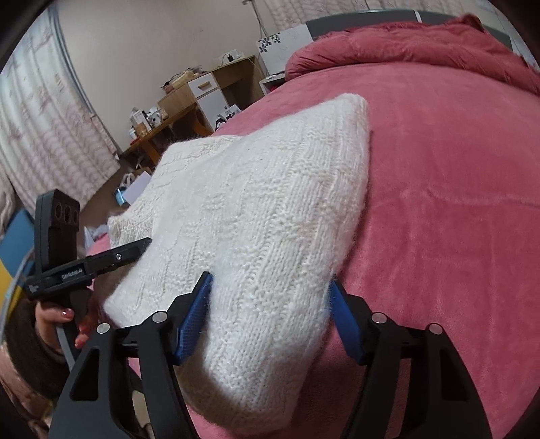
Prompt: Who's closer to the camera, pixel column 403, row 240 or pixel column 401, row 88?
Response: pixel column 403, row 240

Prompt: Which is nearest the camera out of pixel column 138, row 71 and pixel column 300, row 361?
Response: pixel column 300, row 361

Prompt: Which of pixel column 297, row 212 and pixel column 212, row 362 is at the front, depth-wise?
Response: pixel column 212, row 362

